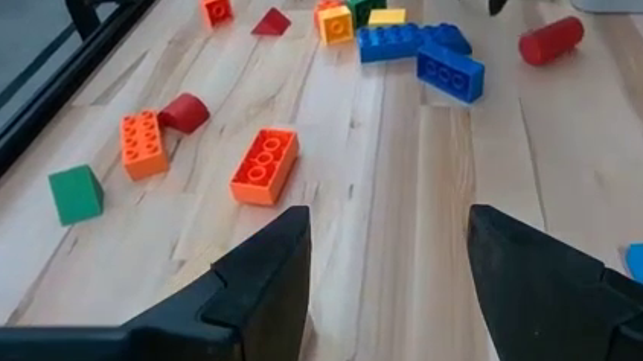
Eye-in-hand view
lateral move to align with the orange block (centimetres): 7.2 to the left
